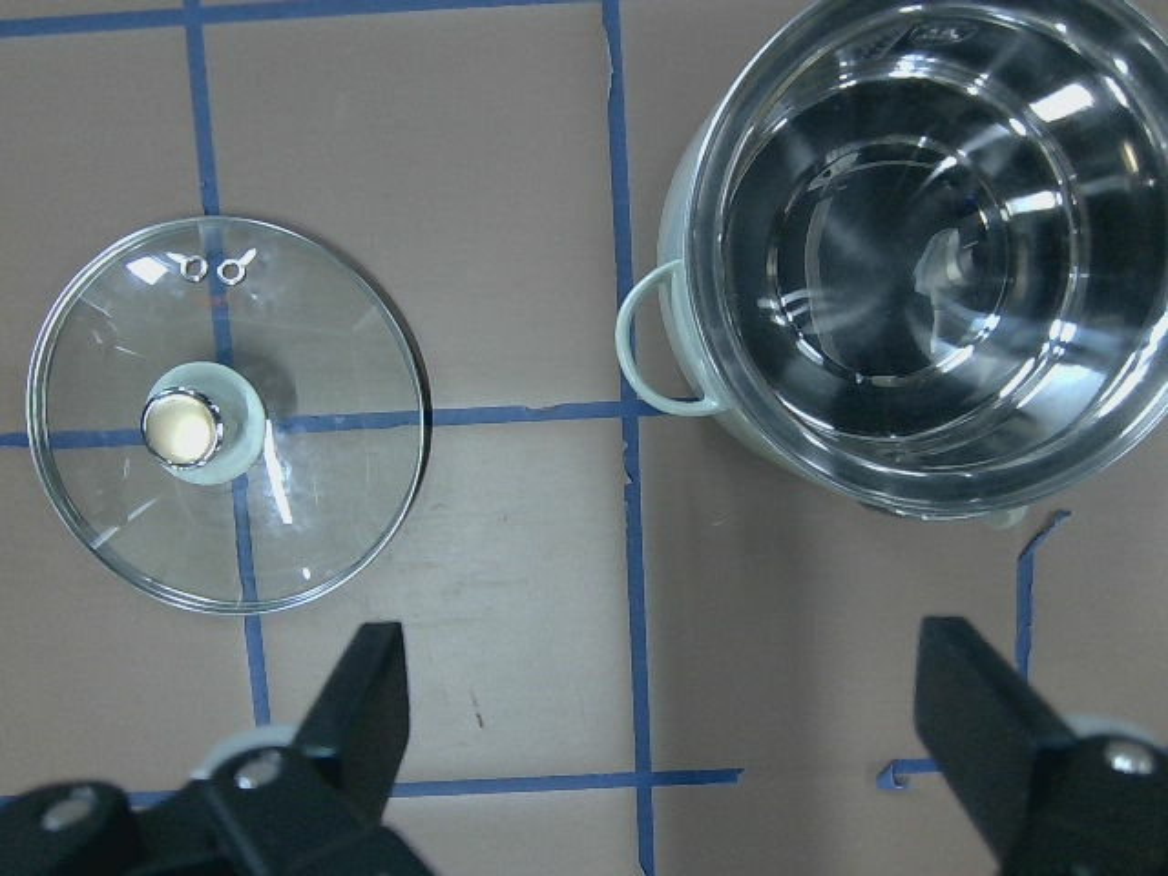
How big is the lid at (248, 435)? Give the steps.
Actual size ≈ 23.7 cm
Edge pixels: (83, 270), (371, 558)
Apparent size = sqrt((371 - 83)^2 + (558 - 270)^2) = 407 px
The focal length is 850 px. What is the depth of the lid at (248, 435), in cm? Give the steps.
Depth = focal length * actual size / apparent size = 850 * 23.7 / 407 = 49.5 cm
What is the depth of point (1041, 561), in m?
0.52
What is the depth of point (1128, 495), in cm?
51.6
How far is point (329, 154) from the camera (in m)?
0.49
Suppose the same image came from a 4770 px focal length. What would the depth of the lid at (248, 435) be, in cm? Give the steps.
Depth = focal length * actual size / apparent size = 4770 * 23.7 / 407 = 277.8 cm
